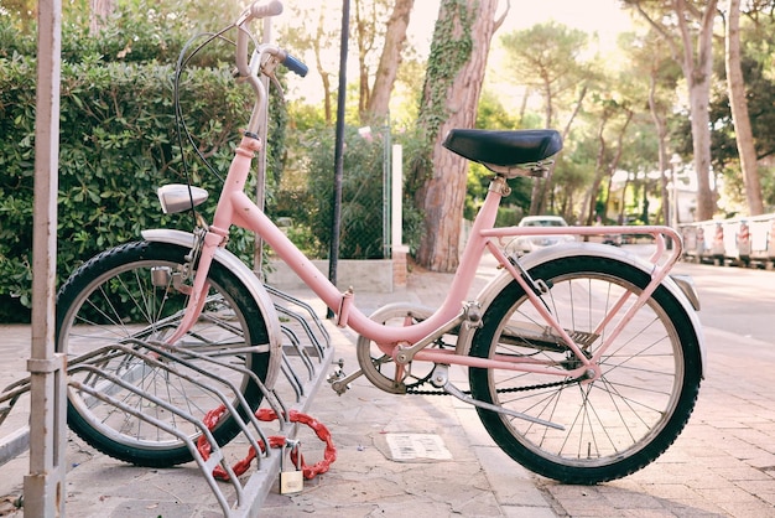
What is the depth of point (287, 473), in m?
2.676
